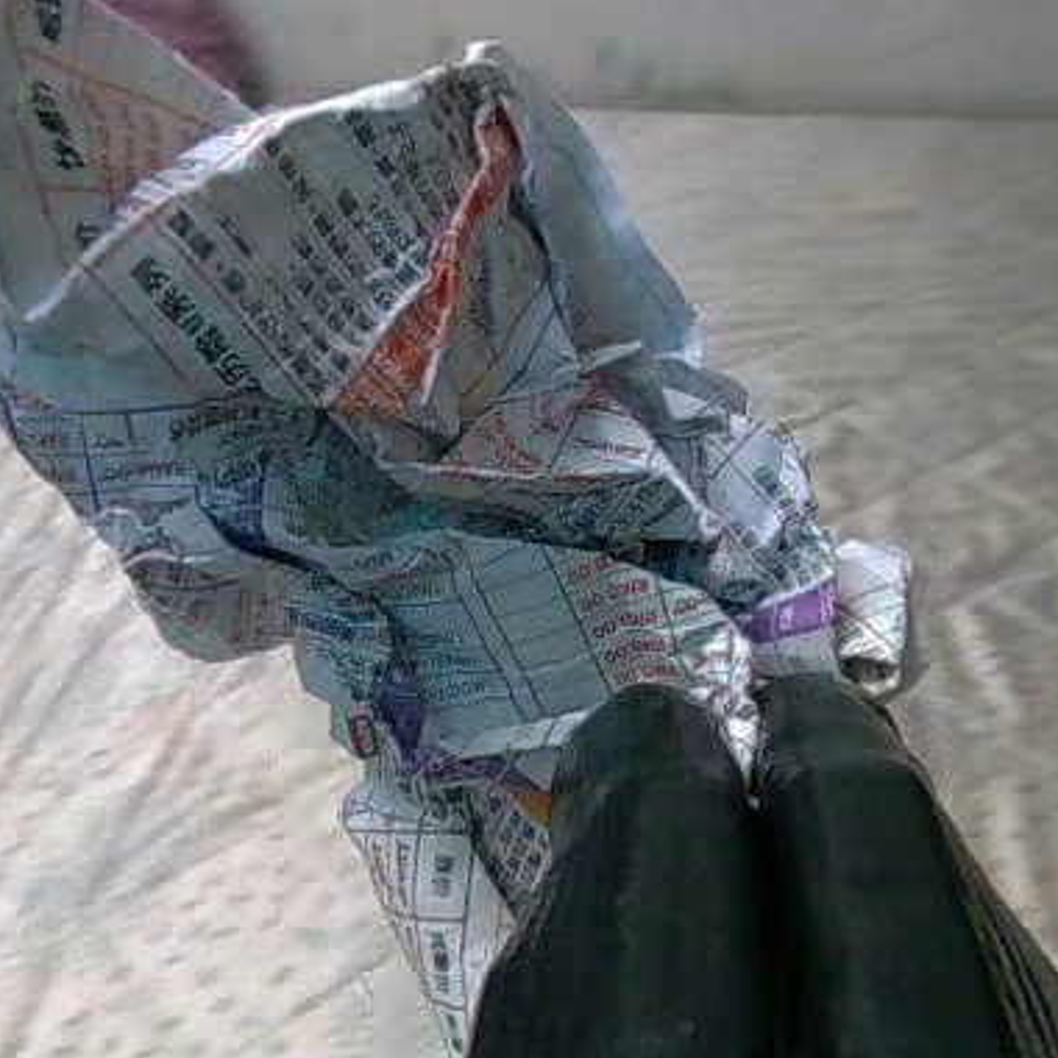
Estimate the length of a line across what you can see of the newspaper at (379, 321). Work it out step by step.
True span ~ 6.4 cm
Opposite edges: (103, 539), (593, 154)
Span in pixels = sqrt((593 - 103)**2 + (539 - 154)**2) = 623 px
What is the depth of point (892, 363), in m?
0.860
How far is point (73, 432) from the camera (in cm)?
10.4
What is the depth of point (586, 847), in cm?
7.1
